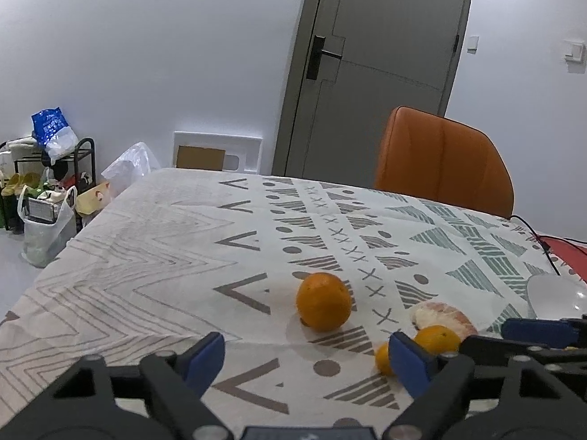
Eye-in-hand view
Should the camera swing right or left to bring the white plate at (x=555, y=298) toward the centre of the view?
Right
When adding a border on one side to centre the white plate at (x=555, y=298), which side is left without a border, right or left?
Left
